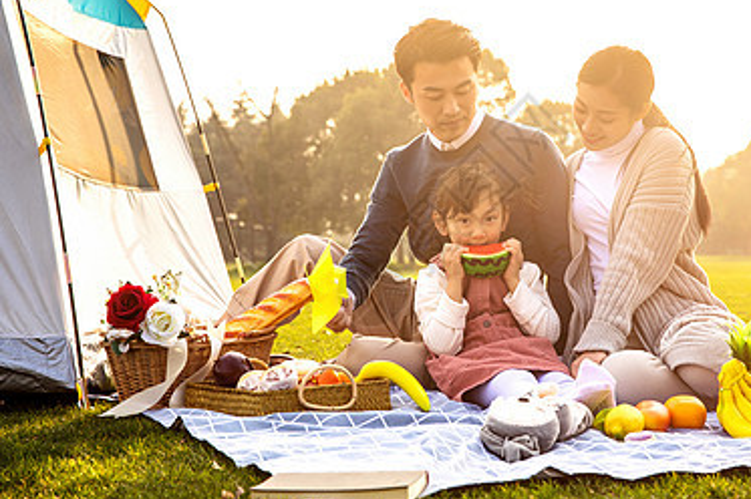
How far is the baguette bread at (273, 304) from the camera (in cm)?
415.2
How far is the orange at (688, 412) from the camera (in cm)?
333.6
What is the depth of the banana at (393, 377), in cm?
372.9
